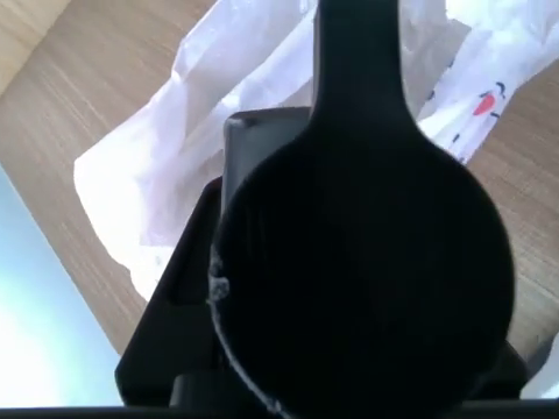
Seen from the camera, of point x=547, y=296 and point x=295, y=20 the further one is point x=295, y=20.
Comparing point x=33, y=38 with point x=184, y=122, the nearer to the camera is point x=184, y=122.
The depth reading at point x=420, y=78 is 264 millimetres.
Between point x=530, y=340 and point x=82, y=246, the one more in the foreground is point x=530, y=340.
